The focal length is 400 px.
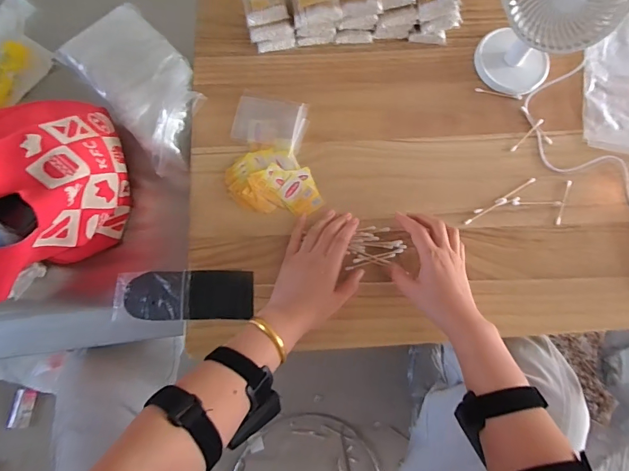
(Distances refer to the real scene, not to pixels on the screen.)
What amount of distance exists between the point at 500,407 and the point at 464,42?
0.53 metres

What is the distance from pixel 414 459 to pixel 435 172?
0.40 metres

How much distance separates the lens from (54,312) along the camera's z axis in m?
0.69

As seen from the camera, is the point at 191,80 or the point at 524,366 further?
the point at 191,80

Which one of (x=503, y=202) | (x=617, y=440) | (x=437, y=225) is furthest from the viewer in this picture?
(x=617, y=440)

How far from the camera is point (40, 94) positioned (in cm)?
69.4

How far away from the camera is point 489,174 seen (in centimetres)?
58.4

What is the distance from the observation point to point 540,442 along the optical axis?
36.6 centimetres

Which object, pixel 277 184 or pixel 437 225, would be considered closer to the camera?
pixel 437 225

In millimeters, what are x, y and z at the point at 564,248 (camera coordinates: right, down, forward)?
(362, 16, 562)

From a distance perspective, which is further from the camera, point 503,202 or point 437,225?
point 503,202

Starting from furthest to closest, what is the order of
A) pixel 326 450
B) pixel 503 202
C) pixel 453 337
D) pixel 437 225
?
pixel 326 450, pixel 503 202, pixel 437 225, pixel 453 337

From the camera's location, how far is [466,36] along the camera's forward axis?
0.61m

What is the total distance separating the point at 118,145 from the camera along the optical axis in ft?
2.02

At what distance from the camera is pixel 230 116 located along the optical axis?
0.60 m

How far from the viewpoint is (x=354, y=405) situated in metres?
1.06

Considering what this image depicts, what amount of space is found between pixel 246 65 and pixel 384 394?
0.83 metres

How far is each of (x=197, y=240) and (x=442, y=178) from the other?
1.202 ft

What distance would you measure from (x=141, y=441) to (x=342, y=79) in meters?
0.51

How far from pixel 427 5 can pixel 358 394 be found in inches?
35.42

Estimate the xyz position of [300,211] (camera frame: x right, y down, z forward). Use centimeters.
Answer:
(-1.7, -3.7, 57.5)

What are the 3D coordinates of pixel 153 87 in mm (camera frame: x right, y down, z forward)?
(-232, -218, 591)

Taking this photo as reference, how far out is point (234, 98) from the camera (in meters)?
0.61
